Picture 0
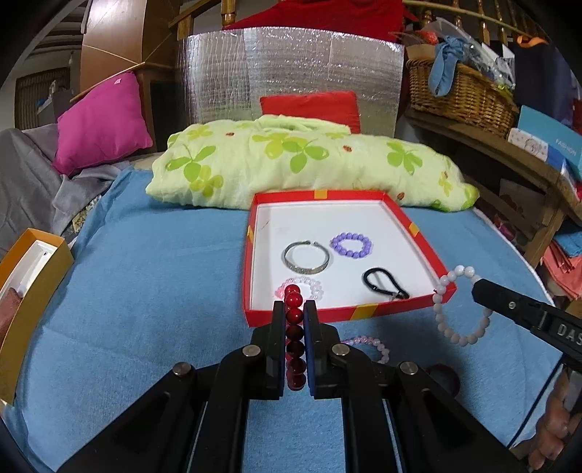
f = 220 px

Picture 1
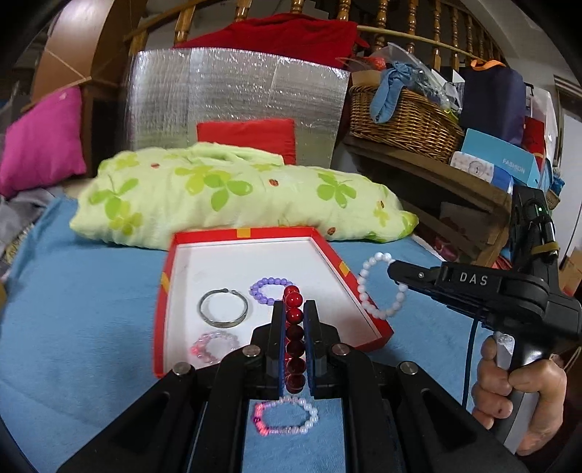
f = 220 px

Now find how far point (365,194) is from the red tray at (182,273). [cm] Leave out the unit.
41.5
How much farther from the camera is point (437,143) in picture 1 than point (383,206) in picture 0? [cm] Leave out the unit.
17.0
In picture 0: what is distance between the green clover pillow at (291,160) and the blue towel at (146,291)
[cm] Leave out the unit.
32.7
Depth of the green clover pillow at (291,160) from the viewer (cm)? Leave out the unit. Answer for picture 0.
39.0
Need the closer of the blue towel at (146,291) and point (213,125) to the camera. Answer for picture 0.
blue towel at (146,291)
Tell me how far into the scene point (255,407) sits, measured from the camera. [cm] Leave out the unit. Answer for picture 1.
16.9
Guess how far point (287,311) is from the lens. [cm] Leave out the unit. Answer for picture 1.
12.1
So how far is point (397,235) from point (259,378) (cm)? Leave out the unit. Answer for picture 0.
35.3
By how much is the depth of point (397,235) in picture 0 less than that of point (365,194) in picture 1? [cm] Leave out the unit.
13.2
